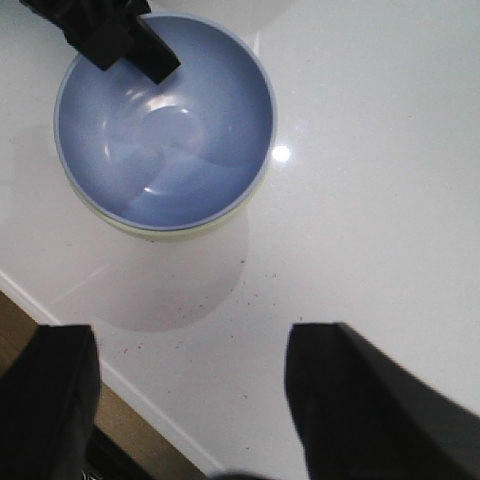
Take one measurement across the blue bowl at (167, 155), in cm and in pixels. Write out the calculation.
Real size ≈ 13.5 cm
Opposite edges: (73, 181), (262, 69)
Size in pixels = √((262 − 73)² + (181 − 69)²) = 220 px
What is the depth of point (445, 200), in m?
0.354
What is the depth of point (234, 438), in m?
0.297
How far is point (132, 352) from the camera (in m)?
0.319
